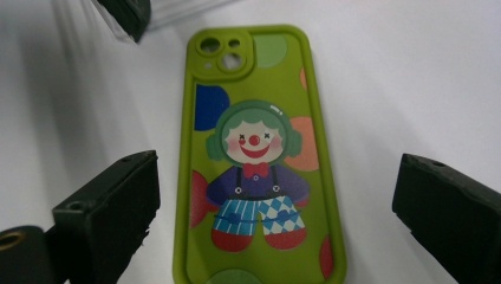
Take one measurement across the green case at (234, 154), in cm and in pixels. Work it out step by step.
Real span ≈ 7.4 cm
Edge pixels: (181, 154), (327, 154)
Span in the image = 327 − 181 = 146 px
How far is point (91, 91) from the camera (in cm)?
16.0
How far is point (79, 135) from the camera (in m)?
0.15
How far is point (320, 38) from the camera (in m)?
0.17
